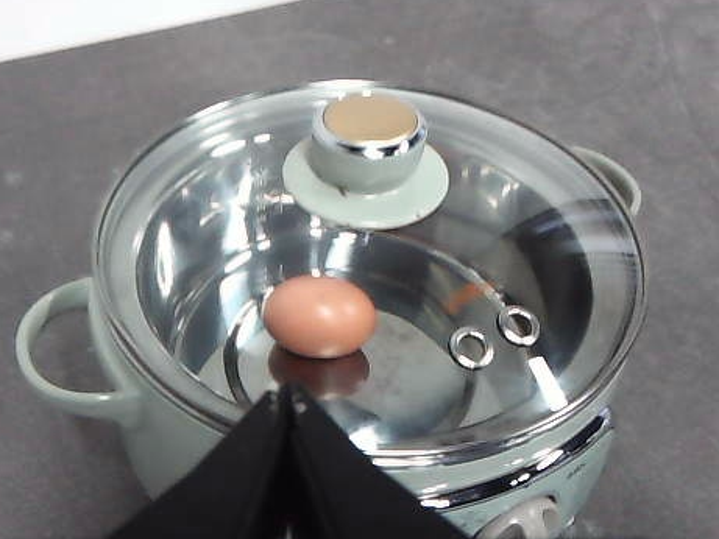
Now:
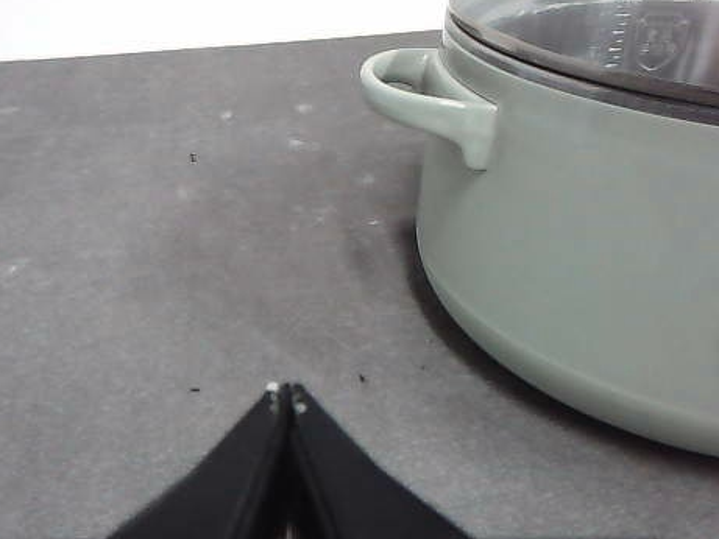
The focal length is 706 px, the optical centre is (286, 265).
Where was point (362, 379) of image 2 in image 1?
out of view
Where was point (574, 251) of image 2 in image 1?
hidden
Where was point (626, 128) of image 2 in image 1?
hidden
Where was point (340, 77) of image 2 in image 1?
[50, 122]
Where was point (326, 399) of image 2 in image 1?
out of view
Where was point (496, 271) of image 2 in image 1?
hidden
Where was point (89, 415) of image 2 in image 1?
out of view
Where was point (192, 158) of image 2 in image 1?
out of view
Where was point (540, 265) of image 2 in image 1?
hidden
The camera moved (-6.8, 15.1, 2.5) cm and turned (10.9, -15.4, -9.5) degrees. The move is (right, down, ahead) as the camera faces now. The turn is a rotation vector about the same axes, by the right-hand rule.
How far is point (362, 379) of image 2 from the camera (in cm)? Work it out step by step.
Match in image 1: out of view, so can't triangulate
Estimated depth ≈ 30.8 cm
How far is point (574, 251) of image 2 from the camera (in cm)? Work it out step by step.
Match in image 1: hidden, so can't triangulate
Estimated depth ≈ 23.2 cm
